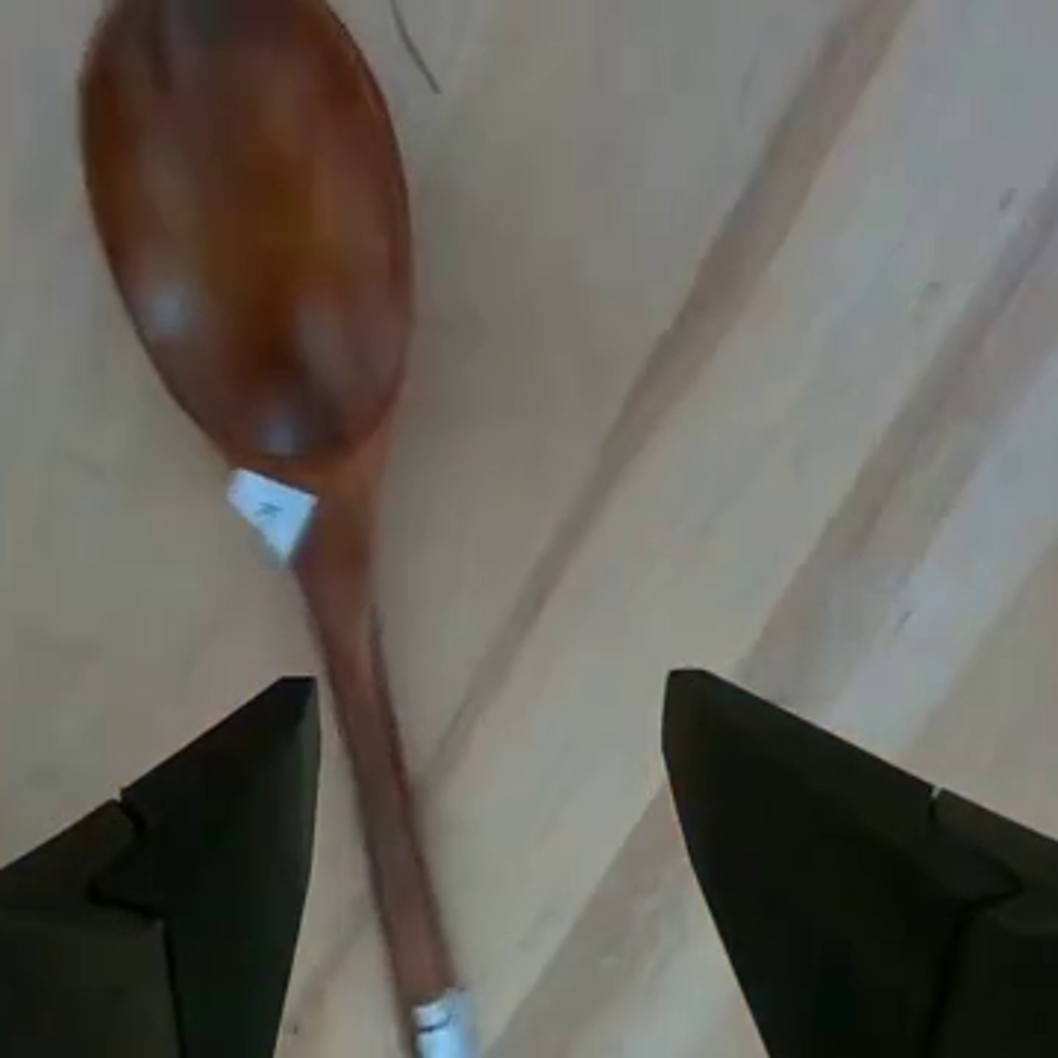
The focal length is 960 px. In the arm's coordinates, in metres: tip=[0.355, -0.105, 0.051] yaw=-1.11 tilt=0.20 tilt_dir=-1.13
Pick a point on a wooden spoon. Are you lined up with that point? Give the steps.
Wooden spoon: at (248, 189)
Spot straight below the gripper: (387, 537)
Offset right in the image ≈ -0.022 m
Offset up in the image ≈ 0.055 m
Image right, in the arm's axes = (cos(yaw), sin(yaw)) = (cos(-1.11), sin(-1.11)) = (0.445, -0.896)
Image up, in the arm's axes = (-sin(yaw), cos(yaw)) = (0.896, 0.445)
Move = offset right × image right + offset up × image up = -0.022 × (0.445, -0.896) + 0.055 × (0.896, 0.445) = (0.039, 0.044) m
Goal = tip + move = (0.355, -0.105) + (0.039, 0.044) = (0.394, -0.061) m
Distance to move = √(0.039² + 0.044²) = 0.059 m
Lined up (within 0.02 m)? 0.059 ≥ 0.02, so no
